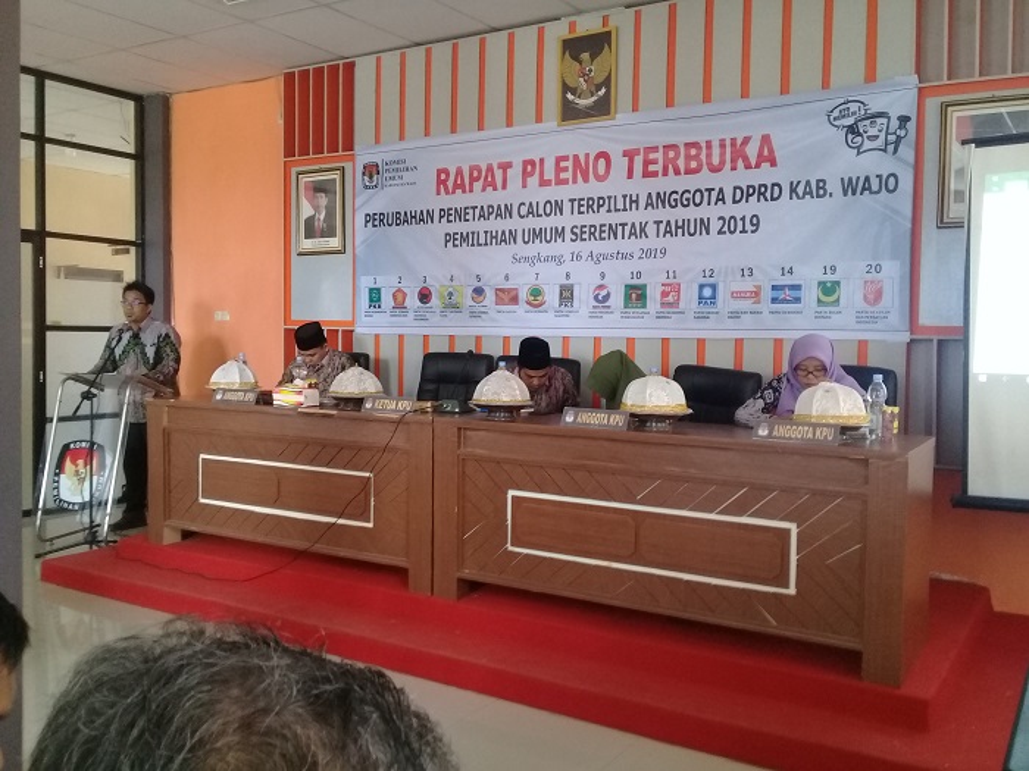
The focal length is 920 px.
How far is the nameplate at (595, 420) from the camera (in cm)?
367.4
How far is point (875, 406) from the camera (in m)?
3.355
